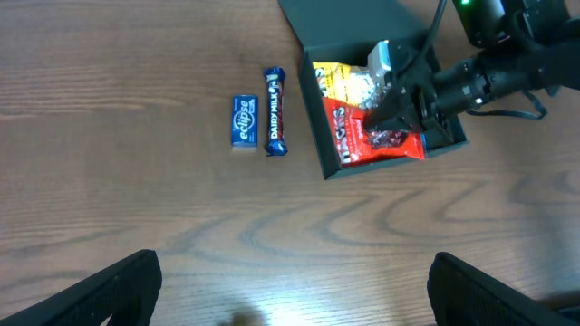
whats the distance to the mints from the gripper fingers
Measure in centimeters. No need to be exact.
37 centimeters.
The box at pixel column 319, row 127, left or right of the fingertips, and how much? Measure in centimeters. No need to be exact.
Right by 4 centimeters.
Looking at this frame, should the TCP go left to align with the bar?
Yep.
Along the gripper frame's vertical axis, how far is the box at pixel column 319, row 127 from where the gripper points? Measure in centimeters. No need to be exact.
Down by 7 centimeters.
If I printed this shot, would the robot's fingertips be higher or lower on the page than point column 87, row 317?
Higher.
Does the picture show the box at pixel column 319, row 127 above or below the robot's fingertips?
Above.
